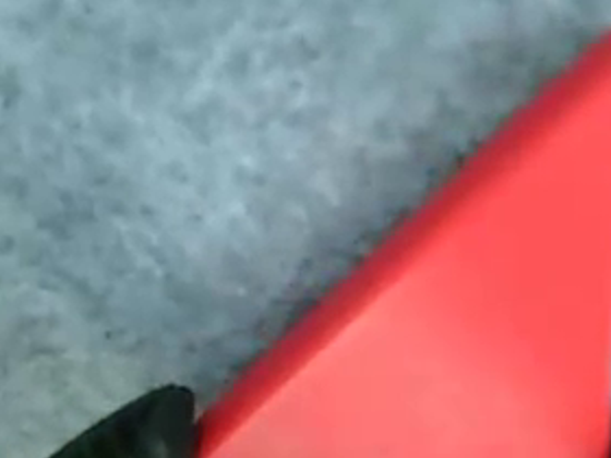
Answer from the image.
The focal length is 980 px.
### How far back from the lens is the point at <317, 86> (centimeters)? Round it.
10 cm

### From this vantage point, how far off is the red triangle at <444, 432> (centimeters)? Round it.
11 cm

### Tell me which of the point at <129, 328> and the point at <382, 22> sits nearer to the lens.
the point at <382, 22>

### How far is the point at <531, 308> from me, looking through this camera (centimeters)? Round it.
10 cm

